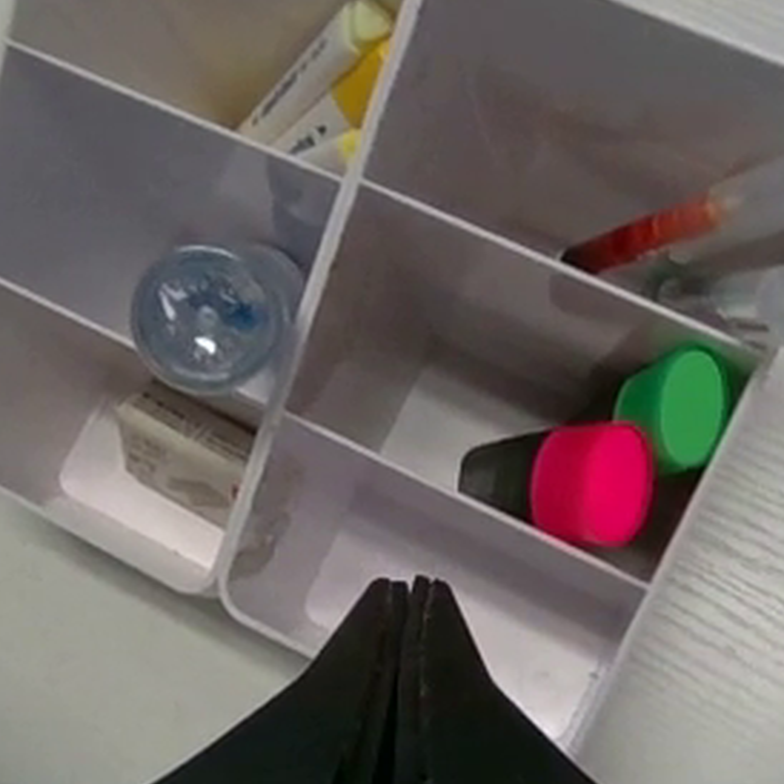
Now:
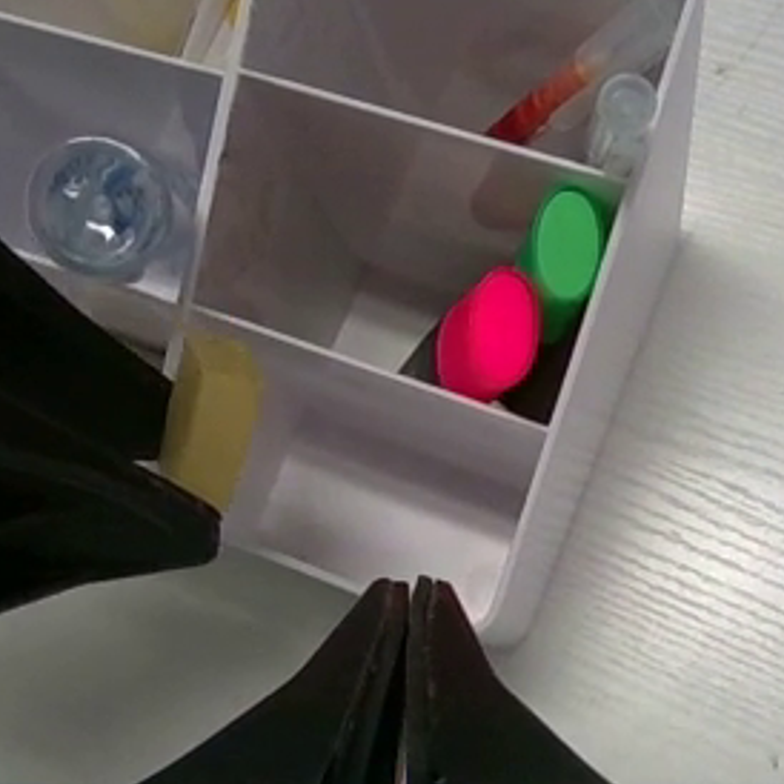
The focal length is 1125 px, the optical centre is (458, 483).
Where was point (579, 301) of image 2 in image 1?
[696, 468]
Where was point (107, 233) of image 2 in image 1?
[214, 348]
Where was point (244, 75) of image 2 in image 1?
[365, 186]
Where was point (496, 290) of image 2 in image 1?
[610, 444]
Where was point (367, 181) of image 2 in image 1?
[469, 288]
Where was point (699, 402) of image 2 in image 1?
[765, 516]
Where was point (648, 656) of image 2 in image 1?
[693, 771]
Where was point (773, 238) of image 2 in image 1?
out of view
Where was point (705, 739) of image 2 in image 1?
out of view
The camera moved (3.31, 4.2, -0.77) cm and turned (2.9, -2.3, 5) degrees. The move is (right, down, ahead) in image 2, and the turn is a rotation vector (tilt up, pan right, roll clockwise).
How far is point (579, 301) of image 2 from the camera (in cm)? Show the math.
Same point in image 1: (696, 468)
Lens distortion: small
Corrected for the turn = (696, 468) rotated by (-2.9, 2.3, -5) degrees = (744, 502)
Parallax in y = 502 - 301 = 201 px
Pixels from centre = 502 - 483 = 19 px
Depth = (focal length * move down - pixels from centre * move ahead) / parallax = (1125 * 4.2 - 19 * (-0.77)) / 201 = (4725 - (-14.63)) / 201 = 4739.63 / 201 = 23.6 cm
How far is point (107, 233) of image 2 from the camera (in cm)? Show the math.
Same point in image 1: (214, 348)
Lens distortion: small
Corrected for the turn = (214, 348) rotated by (-2.9, 2.3, -5) degrees = (254, 426)
Parallax in y = 426 - 233 = 193 px
Pixels from centre = 426 - 483 = -57 px
Depth = (focal length * move down - pixels from centre * move ahead) / parallax = (1125 * 4.2 - (-57) * (-0.77)) / 193 = (4725 - 43.89) / 193 = 4681.11 / 193 = 24.3 cm
